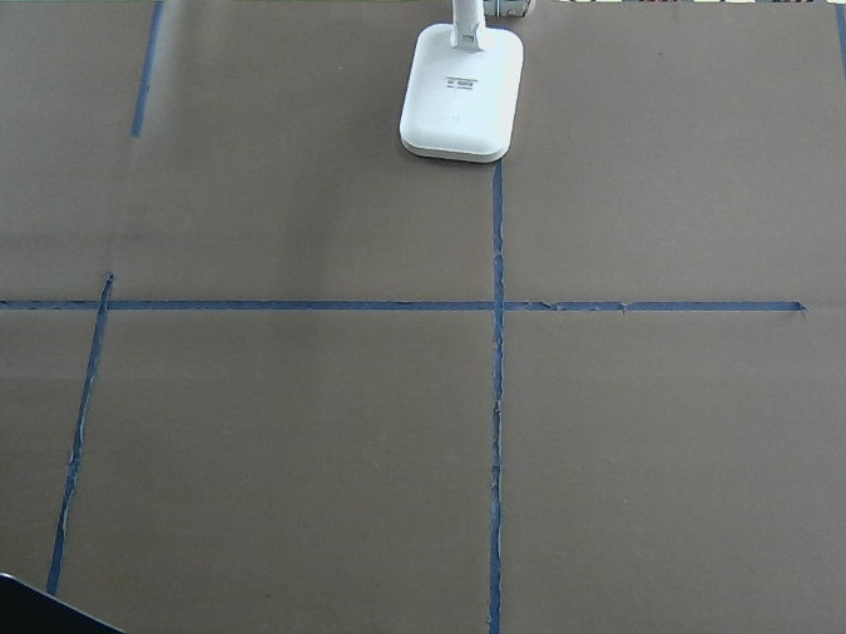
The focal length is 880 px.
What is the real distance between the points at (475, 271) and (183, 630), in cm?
44.6
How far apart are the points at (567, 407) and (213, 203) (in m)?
0.439
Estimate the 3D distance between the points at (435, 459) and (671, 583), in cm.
24.9
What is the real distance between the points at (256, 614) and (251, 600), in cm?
1.3
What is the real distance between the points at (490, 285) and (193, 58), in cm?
44.6
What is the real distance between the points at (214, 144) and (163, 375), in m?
0.281
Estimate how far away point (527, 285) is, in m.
0.903
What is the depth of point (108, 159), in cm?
95.6
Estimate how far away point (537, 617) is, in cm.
78.8
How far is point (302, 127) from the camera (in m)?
0.977
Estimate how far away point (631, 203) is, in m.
0.943
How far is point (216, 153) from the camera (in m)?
0.965
